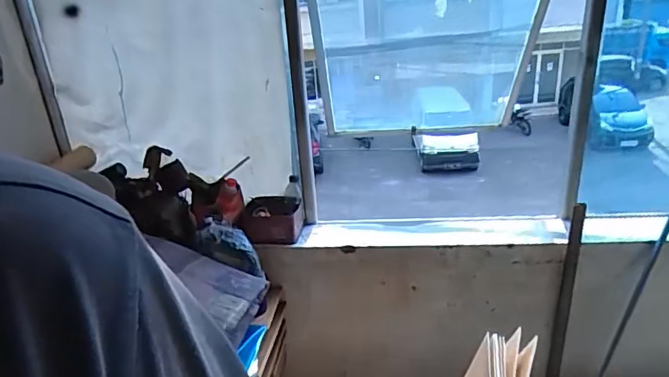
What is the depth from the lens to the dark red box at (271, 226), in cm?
167.6
